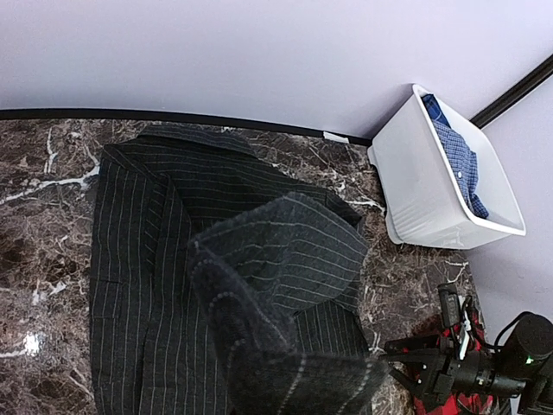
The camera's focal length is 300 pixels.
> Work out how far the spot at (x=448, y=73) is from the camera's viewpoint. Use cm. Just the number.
45.8
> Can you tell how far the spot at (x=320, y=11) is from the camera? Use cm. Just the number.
31.6
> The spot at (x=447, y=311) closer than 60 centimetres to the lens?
yes
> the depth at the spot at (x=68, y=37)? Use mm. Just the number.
256
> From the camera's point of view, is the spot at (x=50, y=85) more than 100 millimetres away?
yes
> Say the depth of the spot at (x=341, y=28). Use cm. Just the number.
34.4
